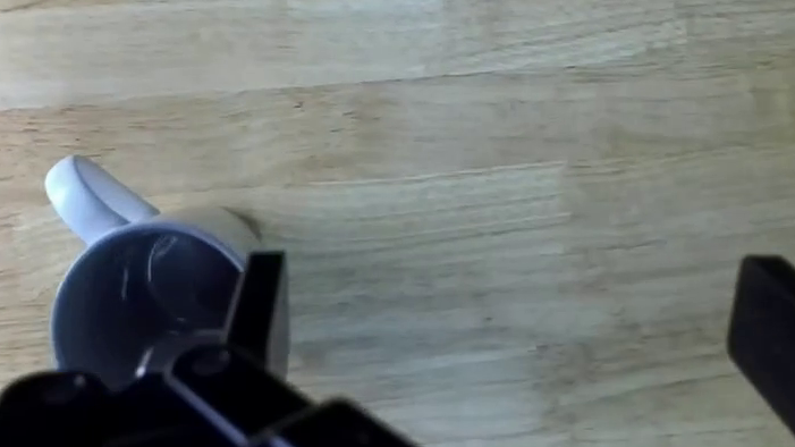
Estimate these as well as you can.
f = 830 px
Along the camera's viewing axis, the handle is 343 millimeters out.
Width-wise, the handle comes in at 38 millimeters.
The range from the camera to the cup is 436 millimeters.
